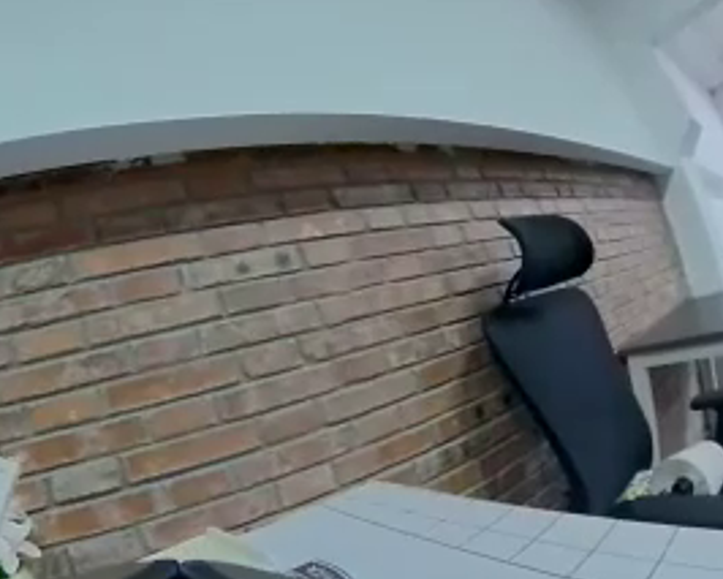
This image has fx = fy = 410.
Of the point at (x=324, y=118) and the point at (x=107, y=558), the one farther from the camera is the point at (x=324, y=118).
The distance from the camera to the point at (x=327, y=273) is 857 mm.
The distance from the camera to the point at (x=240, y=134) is 745 mm.
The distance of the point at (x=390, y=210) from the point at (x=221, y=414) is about 614 mm.
